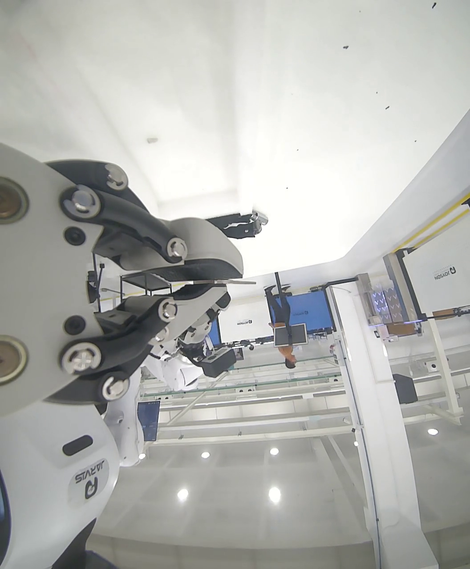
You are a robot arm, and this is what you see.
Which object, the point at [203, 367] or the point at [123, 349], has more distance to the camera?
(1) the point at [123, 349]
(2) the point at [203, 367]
2
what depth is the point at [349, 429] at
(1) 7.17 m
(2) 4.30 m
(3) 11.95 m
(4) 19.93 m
2
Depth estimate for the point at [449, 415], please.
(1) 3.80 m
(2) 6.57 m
1
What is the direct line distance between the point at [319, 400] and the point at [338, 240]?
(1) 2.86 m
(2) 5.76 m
2
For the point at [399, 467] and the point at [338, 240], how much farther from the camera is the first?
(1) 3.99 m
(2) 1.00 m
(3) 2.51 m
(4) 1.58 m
3
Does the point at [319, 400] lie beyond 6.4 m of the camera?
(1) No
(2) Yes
1
